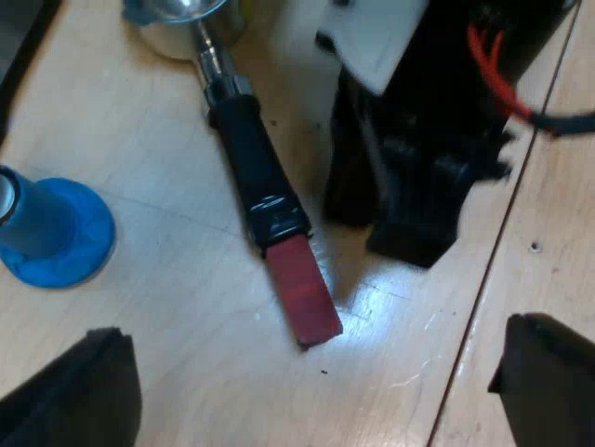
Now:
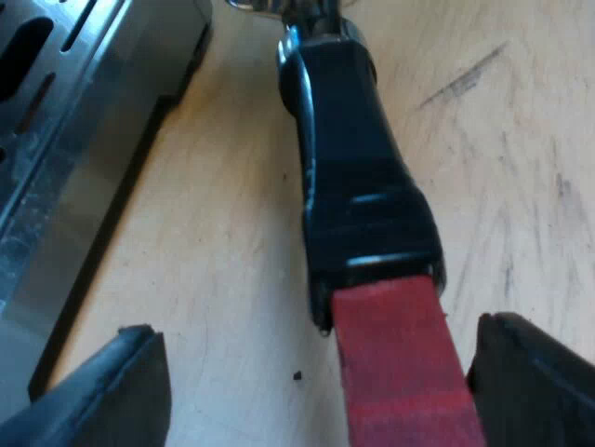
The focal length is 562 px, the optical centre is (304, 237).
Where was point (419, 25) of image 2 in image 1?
out of view
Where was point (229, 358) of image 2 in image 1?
[171, 109]
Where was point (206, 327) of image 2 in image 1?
[155, 79]
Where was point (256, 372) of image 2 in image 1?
[193, 124]
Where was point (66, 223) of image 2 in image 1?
out of view
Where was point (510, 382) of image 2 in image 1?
on the gripper
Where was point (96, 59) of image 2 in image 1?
out of view
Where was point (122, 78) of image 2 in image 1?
out of view
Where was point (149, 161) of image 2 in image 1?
out of view
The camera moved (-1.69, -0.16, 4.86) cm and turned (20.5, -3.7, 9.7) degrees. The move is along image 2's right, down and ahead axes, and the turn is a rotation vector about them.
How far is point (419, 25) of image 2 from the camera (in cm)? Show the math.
Same point in image 1: out of view, so can't triangulate
Estimated depth ≈ 33.6 cm
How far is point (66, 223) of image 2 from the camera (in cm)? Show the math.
Same point in image 1: out of view, so can't triangulate
Estimated depth ≈ 23.1 cm
